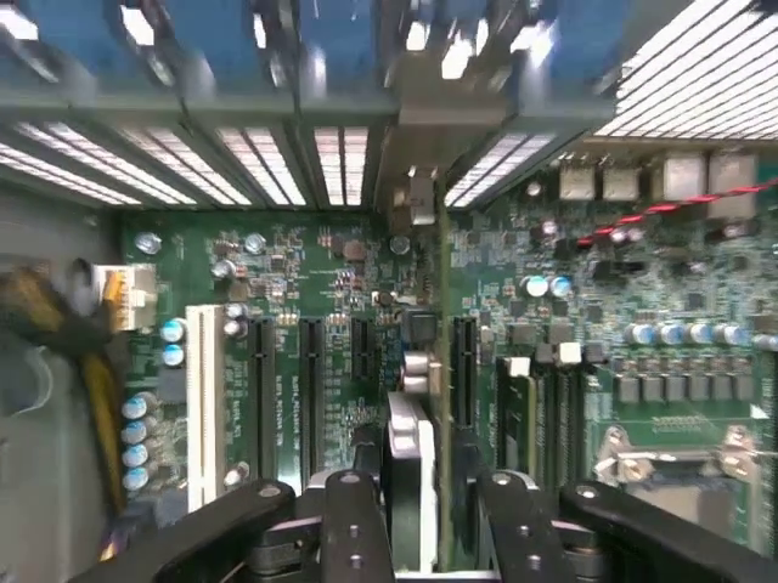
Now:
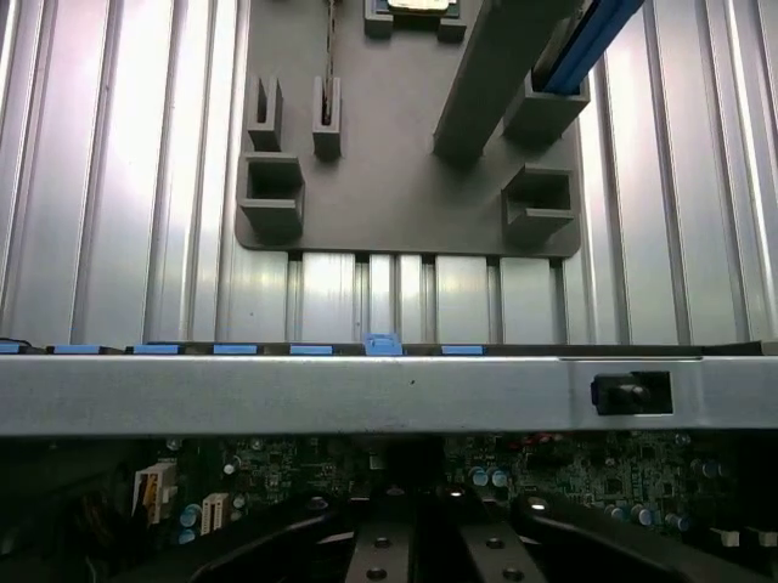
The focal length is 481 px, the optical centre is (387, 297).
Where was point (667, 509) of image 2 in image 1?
[758, 329]
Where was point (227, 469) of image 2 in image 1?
[218, 272]
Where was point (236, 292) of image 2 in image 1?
hidden
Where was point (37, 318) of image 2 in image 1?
out of view
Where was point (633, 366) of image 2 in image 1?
moved
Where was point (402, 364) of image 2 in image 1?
moved
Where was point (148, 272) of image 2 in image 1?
hidden
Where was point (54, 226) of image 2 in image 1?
out of view
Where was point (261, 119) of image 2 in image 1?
out of view
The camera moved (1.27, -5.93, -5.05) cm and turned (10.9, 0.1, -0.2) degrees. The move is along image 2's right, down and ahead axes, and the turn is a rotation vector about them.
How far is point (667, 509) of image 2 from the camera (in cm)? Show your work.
Same point in image 1: (758, 329)
Lens distortion: small
Without the rotation = (758, 329) rotated by (-10.9, -0.1, 0.2) degrees = (768, 424)
Shift in x = 768 - 667 = 101 px
Pixels from centre = 768 - 387 = 381 px
Depth = (focal length * move right - pixels from centre * move ahead) / shift = (481 * 1.27 - 381 * (-5.05)) / 101 = (610.87 - (-1924.05)) / 101 = 2534.92 / 101 = 25.1 cm
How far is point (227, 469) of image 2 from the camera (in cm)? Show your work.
Same point in image 1: (218, 272)
Lens distortion: small
Without the rotation = (218, 272) rotated by (-10.9, -0.1, 0.2) degrees = (216, 363)
Shift in y = 363 - 469 = -106 px
Pixels from centre = 363 - 297 = 66 px
Depth = (focal length * move down - pixels from centre * move ahead) / shift = (481 * (-5.93) - 66 * (-5.05)) / (-106) = (-2852.33 - (-333.3)) / (-106) = -2519.03 / (-106) = 23.8 cm
